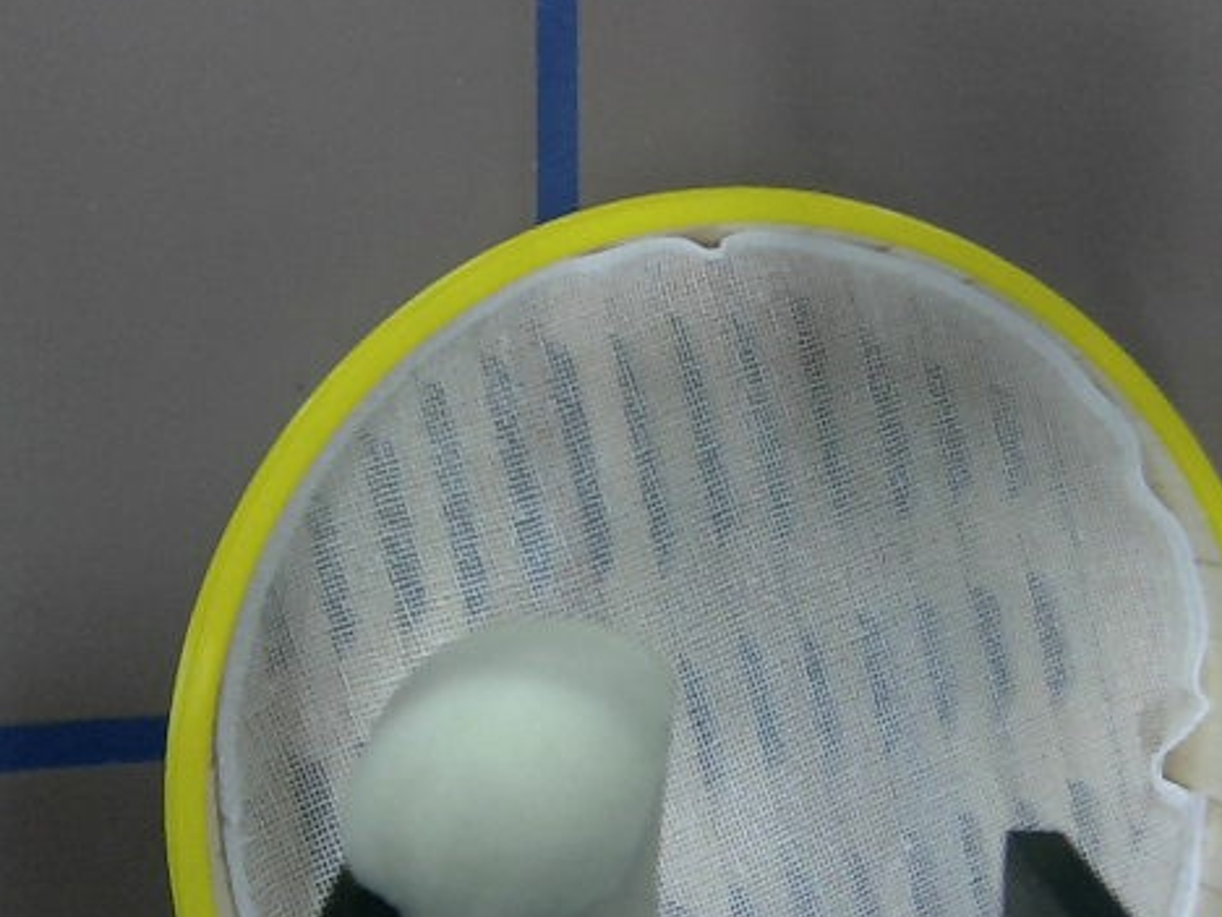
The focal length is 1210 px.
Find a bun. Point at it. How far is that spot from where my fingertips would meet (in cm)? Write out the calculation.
Where the fingertips would meet: at (703, 882), depth ~ 16.0 cm
Bun: at (520, 821), depth ~ 16.2 cm
Forward = object depth - fingertip depth = 16.2 - 16.0 = 0.2 cm
Right of the fingertips ~ -2.4 cm
Down from the fingertips ~ -0.8 cm
Total distance = sqrt(forward**2 + right**2 + down**2) = sqrt(0.2**2 + (-2.4)**2 + (-0.8)**2) = 2.5 cm
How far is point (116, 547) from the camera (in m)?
0.261
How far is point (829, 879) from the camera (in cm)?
26.8
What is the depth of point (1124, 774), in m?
0.270
